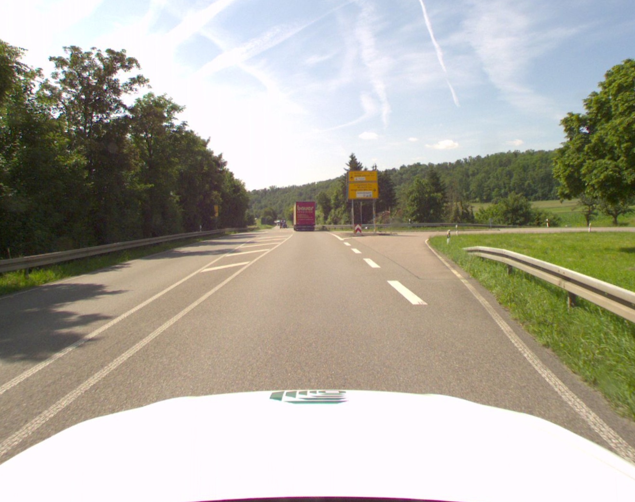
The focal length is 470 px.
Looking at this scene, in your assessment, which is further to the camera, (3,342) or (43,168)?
(43,168)

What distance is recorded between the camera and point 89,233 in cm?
2243

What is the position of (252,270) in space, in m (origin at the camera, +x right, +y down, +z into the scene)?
(-1.90, 0.52, 13.44)

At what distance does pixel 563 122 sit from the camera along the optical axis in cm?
2736

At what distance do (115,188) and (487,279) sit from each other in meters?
19.7

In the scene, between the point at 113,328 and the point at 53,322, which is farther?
the point at 53,322

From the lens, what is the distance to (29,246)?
16.4 m

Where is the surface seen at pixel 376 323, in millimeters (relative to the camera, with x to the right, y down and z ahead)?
(809, 981, 6709)

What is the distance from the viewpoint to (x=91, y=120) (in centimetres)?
2520

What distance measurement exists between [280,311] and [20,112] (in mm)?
16009

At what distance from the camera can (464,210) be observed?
76004mm

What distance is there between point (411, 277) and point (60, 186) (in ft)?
53.4

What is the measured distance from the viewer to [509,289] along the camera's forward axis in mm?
8246

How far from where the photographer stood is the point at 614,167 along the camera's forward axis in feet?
74.0

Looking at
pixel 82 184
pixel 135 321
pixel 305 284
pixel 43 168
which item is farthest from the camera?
pixel 82 184

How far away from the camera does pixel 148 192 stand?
31920 mm

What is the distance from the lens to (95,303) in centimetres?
891

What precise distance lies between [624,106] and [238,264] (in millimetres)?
20609

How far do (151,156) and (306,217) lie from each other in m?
29.1

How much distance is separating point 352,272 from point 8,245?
41.3ft

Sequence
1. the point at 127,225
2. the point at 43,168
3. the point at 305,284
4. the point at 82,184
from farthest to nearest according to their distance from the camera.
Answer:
the point at 127,225 > the point at 82,184 > the point at 43,168 > the point at 305,284

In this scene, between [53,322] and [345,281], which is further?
[345,281]

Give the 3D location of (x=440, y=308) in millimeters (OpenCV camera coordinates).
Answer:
(1955, 889, 7694)
